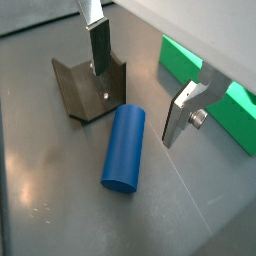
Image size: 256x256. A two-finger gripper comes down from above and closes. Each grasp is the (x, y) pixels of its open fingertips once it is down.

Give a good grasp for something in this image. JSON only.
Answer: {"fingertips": [[103, 144], [147, 155]]}

